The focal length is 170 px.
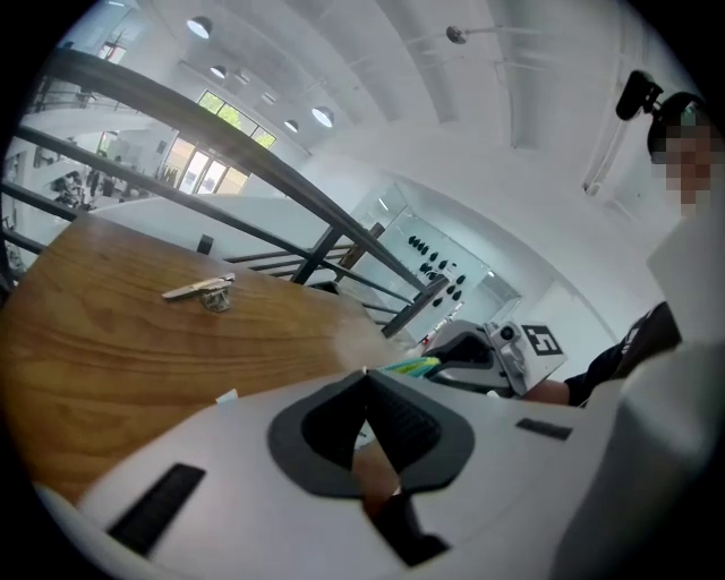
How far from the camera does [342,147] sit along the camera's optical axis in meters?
3.849

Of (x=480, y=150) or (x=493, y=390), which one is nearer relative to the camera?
(x=493, y=390)

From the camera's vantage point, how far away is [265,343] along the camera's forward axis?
304 millimetres

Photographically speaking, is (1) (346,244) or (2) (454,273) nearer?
(1) (346,244)

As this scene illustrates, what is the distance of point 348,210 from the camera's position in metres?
3.540

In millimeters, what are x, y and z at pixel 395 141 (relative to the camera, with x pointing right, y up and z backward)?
(694, 3095, -2928)

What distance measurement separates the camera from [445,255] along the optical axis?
385.3cm

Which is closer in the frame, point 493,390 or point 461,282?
point 493,390

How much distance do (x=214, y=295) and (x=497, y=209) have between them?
8.465 feet

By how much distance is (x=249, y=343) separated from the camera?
0.277m

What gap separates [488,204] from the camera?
1.733m

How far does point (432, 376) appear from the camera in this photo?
14.0cm

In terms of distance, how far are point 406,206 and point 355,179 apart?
1557 millimetres

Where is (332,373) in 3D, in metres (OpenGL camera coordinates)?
(-0.072, -0.203, -0.369)

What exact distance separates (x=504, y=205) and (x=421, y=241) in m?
2.643

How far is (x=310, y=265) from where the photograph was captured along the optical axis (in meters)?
0.739

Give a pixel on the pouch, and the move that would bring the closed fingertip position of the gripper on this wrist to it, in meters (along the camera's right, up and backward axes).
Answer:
[409,366], offset (0.033, -0.018, -0.030)

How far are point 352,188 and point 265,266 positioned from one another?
274.3cm
